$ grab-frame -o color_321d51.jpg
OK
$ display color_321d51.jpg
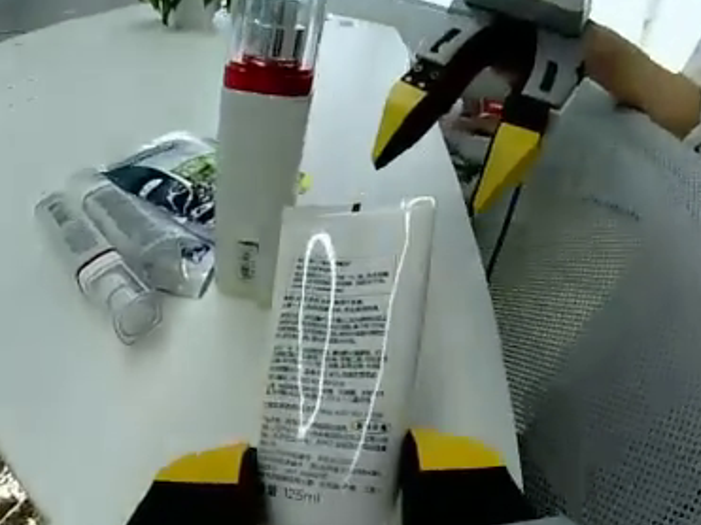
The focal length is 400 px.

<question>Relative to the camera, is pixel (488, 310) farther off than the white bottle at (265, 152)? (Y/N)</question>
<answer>Y.</answer>
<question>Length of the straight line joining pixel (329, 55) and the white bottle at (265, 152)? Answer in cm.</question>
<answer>Roughly 74.4cm.</answer>
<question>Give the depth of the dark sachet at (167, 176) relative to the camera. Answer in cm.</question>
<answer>Roughly 28.8cm.</answer>
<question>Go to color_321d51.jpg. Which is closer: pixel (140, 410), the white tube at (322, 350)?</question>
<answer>The white tube at (322, 350).</answer>
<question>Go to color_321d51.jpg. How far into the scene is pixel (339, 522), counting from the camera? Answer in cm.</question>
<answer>Roughly 9.0cm.</answer>
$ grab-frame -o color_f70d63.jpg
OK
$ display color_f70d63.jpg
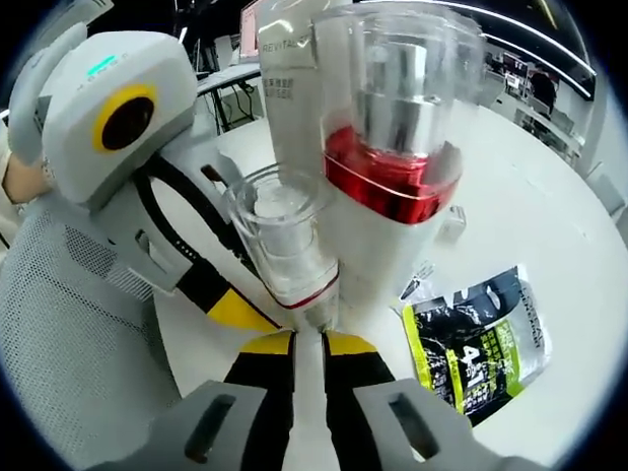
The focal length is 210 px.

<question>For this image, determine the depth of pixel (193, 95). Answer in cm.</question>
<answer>Roughly 6.9cm.</answer>
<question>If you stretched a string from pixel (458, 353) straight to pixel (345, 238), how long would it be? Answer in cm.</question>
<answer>Roughly 13.7cm.</answer>
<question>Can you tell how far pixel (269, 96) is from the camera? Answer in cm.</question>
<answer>Roughly 8.1cm.</answer>
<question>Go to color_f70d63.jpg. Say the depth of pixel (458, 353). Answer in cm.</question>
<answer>Roughly 11.4cm.</answer>
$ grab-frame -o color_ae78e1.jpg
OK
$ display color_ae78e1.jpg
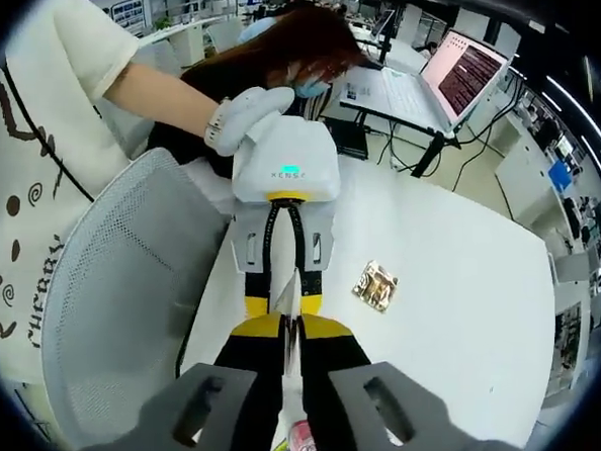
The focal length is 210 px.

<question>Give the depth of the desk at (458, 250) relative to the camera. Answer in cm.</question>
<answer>Roughly 36.0cm.</answer>
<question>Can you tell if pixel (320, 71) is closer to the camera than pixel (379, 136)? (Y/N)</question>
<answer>Y.</answer>
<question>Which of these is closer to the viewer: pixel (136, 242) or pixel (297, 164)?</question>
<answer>Pixel (297, 164).</answer>
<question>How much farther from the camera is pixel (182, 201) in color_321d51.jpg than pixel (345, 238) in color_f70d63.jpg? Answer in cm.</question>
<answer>20.0cm.</answer>
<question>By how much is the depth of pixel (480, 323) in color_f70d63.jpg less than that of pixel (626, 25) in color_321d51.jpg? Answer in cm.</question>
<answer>179.4cm.</answer>
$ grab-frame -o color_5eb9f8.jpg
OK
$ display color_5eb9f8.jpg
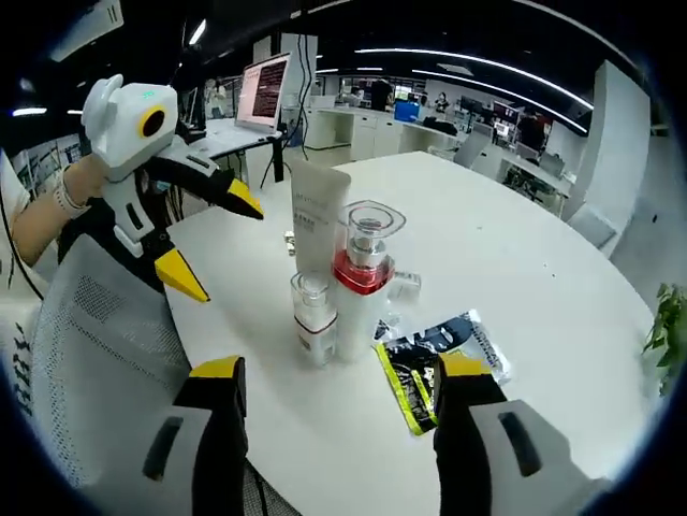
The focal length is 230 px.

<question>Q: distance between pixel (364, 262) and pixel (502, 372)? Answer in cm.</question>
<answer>Roughly 24.3cm.</answer>
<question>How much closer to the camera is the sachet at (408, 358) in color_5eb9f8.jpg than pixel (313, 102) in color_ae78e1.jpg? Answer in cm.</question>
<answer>35.6cm.</answer>
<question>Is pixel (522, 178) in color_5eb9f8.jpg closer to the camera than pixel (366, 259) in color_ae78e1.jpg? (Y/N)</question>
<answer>N.</answer>
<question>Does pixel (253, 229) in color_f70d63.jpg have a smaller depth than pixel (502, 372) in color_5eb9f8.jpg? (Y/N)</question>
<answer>Y.</answer>
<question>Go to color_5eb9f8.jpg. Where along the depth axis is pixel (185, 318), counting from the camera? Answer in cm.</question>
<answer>Roughly 24.9cm.</answer>
